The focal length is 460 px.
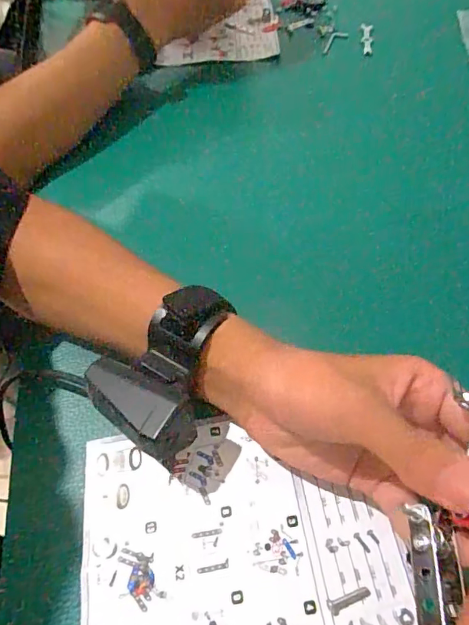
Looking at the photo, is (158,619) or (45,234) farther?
(45,234)

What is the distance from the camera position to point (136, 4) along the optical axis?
0.516 m

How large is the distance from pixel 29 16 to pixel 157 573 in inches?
40.82

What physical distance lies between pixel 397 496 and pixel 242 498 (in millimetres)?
85

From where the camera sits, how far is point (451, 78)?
534 mm

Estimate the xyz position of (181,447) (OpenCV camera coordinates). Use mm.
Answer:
(-32, 82, 275)

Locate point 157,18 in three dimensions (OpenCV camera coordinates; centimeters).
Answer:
(-8.8, -33.7, 54.0)

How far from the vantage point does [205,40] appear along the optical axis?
567 millimetres

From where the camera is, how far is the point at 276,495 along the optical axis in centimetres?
25.2

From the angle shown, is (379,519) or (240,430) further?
(240,430)

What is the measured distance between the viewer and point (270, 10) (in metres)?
0.603

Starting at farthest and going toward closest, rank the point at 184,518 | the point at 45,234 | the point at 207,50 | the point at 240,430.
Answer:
the point at 207,50
the point at 45,234
the point at 240,430
the point at 184,518

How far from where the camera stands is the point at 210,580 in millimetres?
232

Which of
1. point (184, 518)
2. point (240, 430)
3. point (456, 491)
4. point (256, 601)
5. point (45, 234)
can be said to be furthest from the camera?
point (45, 234)

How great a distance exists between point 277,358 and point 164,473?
0.100 m

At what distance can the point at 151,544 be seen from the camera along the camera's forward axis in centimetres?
24.4

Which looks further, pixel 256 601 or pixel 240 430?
pixel 240 430

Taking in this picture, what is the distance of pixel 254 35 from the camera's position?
57.9cm

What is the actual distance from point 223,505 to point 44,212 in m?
0.223

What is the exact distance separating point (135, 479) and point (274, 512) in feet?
0.271

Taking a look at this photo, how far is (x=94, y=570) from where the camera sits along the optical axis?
23.9 centimetres

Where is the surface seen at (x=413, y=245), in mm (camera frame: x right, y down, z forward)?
(253, -94, 630)

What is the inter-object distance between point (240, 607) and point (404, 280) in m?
0.521
